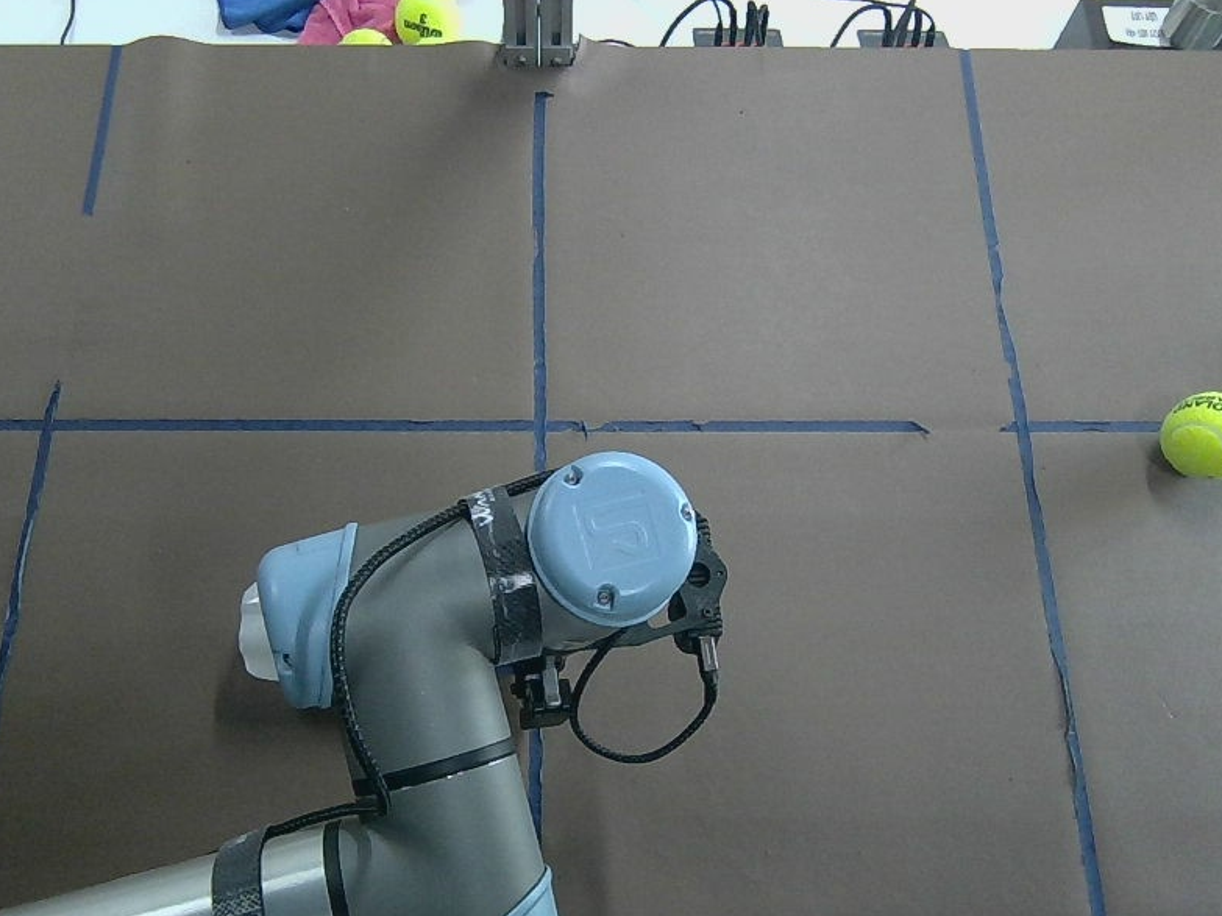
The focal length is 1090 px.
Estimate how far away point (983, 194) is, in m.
0.98
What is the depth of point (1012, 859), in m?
0.78
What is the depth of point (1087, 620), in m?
0.84
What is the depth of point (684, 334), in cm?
93.1
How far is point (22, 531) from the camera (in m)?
0.86
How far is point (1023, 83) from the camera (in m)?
1.03
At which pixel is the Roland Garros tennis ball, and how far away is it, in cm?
(1205, 434), 83.6 cm
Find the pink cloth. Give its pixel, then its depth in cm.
(336, 16), 115.8 cm
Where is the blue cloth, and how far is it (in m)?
(241, 14), 1.176 m
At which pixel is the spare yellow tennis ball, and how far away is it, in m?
(420, 19), 1.123 m
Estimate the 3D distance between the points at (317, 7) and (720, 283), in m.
0.57
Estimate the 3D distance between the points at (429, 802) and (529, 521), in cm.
12.9
